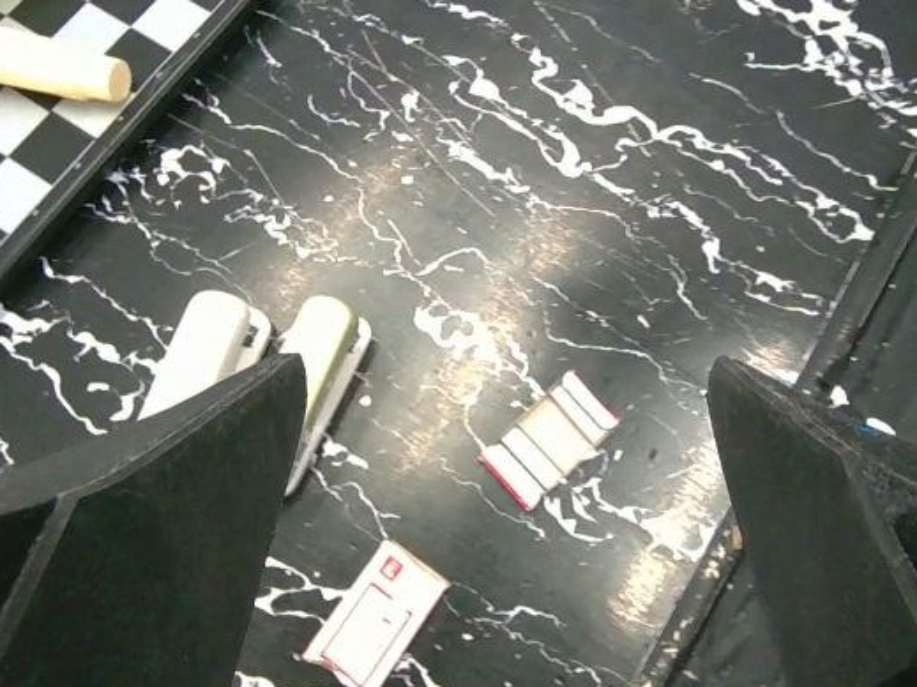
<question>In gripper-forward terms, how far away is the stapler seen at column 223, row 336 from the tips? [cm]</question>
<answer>12.2 centimeters</answer>
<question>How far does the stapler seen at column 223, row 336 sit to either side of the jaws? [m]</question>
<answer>Left: 0.145 meters</answer>
